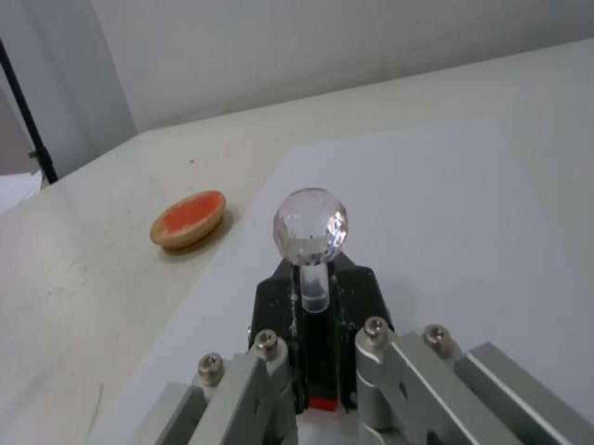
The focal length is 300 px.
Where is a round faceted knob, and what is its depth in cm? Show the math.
Location: (310, 220)
Edges: (273, 226), (347, 226)
Apparent span = 347 - 273 = 74 px
Physical span ≈ 2.7 cm
Depth = focal length * physical span / apparent span = 300 * 2.7 / 74 = 10.9 cm
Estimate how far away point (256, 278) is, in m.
0.204
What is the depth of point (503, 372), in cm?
6.9
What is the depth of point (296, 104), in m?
0.513
